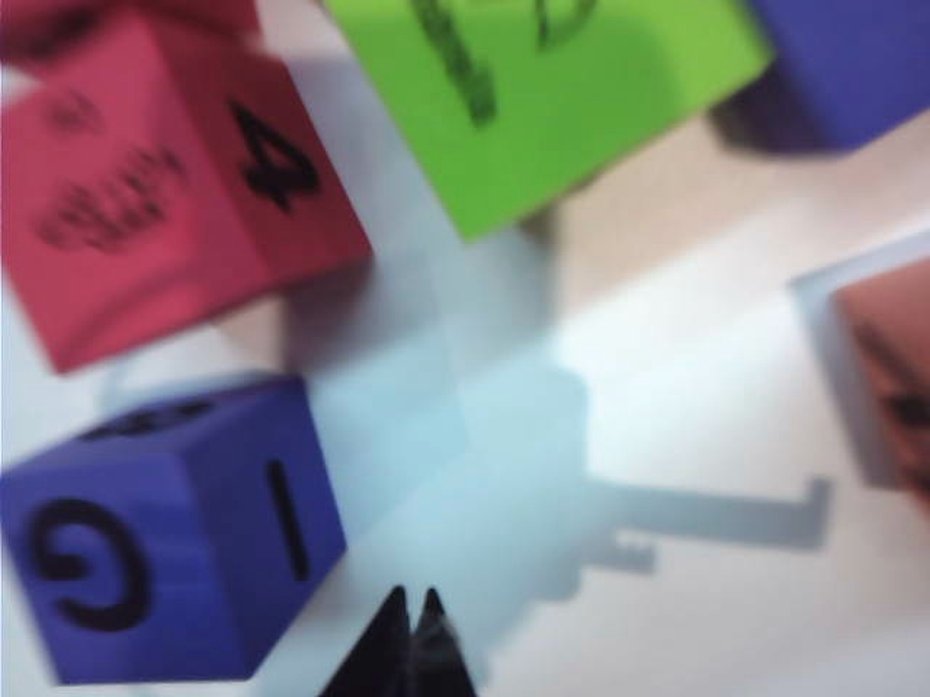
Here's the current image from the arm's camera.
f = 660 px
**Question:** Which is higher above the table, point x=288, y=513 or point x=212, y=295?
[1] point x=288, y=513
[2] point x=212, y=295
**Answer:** 2

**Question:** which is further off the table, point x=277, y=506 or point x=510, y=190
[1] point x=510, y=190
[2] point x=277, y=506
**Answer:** 1

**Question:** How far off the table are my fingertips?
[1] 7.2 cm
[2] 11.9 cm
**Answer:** 1

